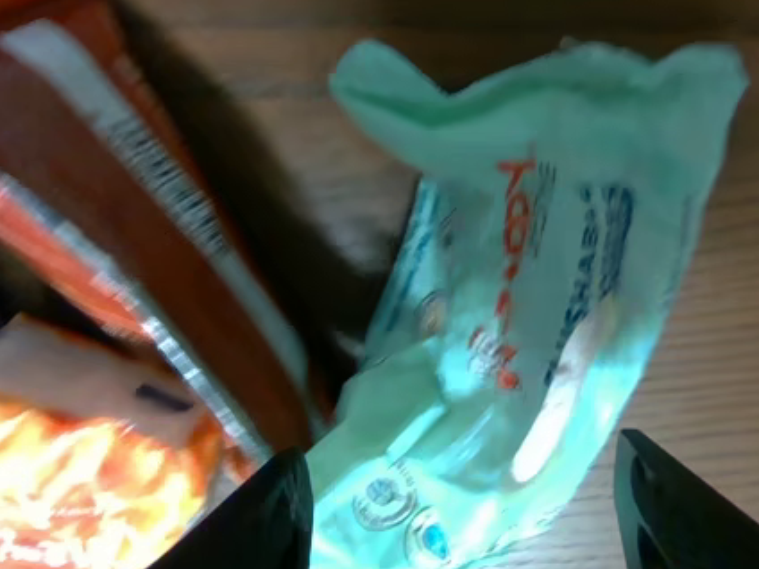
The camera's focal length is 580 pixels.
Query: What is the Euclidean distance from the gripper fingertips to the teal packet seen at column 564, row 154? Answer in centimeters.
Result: 6
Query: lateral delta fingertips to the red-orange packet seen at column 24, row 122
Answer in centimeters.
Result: 7 left
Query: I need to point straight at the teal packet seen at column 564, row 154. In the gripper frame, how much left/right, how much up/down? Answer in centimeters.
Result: 2 right; 5 up
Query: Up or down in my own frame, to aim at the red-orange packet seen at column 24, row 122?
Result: up
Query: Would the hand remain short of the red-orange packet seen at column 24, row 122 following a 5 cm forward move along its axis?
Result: No.
